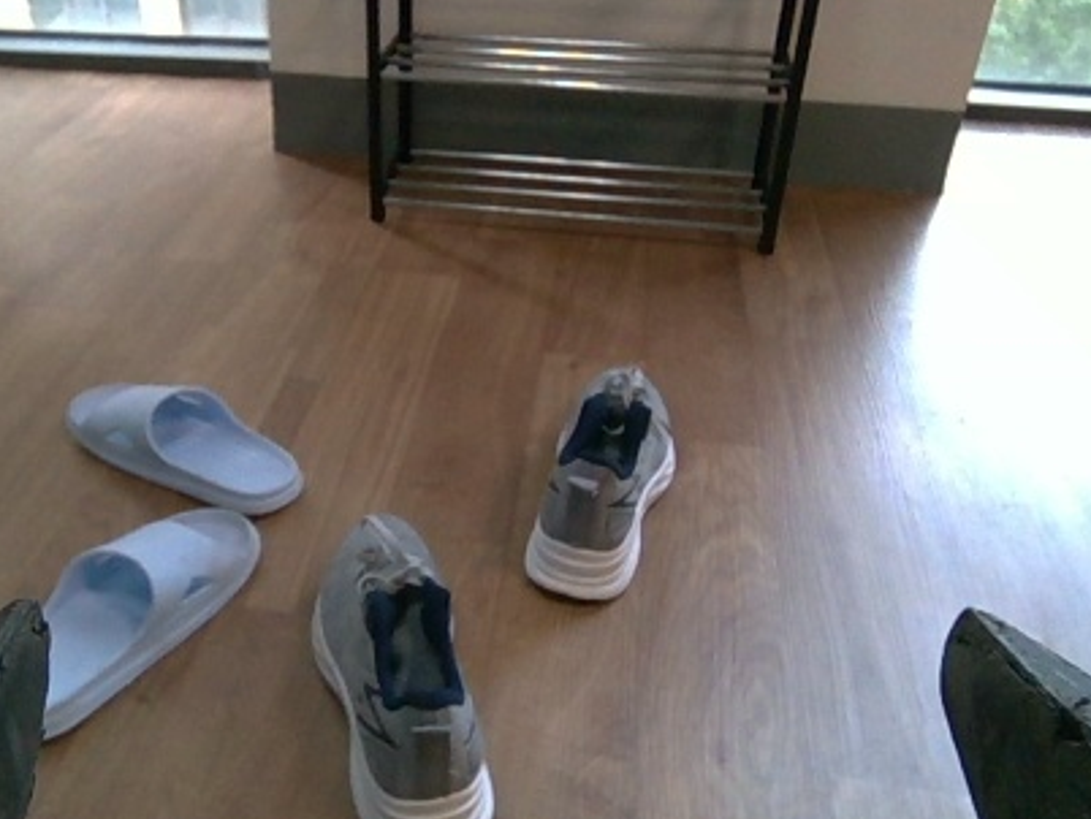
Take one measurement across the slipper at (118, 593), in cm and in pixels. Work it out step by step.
Physical size ≈ 9.4 cm
Endpoints: (86, 553), (166, 652)
Size in the image = √((166 − 86)² + (652 − 553)²) = 127 px
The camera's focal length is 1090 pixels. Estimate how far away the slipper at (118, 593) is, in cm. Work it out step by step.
Depth = focal length × physical size ÷ size in the image = 1090 × 9.4 ÷ 127 = 80.7 cm
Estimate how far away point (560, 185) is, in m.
1.477
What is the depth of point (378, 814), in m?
0.633
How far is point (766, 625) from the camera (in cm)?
79.6
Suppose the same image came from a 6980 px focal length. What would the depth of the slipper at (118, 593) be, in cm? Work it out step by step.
Depth = focal length × physical size ÷ size in the image = 6980 × 9.4 ÷ 127 = 516.6 cm
